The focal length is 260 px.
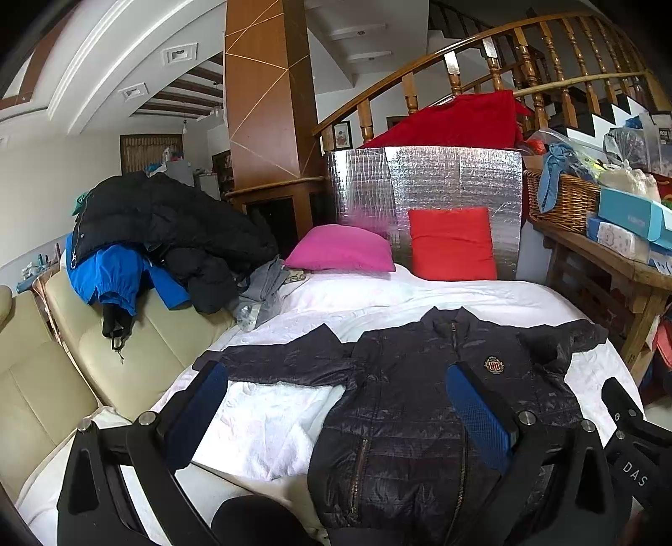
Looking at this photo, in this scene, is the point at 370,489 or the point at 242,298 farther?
the point at 242,298

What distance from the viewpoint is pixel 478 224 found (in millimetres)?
1039

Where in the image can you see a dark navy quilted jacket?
(424, 403)

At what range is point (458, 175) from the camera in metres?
1.044

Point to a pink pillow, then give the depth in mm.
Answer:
(340,254), 895 mm

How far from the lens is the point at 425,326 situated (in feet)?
2.144

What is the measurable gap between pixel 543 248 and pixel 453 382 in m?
1.430

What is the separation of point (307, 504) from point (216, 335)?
598 mm

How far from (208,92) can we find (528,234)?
454.2 cm

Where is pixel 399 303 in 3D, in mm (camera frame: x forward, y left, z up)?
(836, -215, -52)

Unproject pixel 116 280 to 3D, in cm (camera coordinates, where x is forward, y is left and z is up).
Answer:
(44.1, 51.1, 1.8)

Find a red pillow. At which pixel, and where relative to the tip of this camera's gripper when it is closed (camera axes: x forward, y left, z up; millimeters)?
(452, 244), offset (916, -520, 230)

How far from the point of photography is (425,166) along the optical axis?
3.529 ft

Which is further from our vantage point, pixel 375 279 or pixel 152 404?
pixel 375 279

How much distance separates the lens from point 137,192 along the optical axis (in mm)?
545

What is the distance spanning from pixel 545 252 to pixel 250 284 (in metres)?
1.444

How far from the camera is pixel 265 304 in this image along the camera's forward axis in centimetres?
85.0

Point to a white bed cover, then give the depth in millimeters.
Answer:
(273, 420), 447 millimeters

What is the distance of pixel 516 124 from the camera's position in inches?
32.17

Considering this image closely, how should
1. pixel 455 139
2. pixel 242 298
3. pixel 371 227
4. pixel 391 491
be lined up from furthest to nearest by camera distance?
pixel 371 227, pixel 455 139, pixel 242 298, pixel 391 491

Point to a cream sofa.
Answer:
(63, 370)

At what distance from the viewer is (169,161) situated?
322.1 centimetres
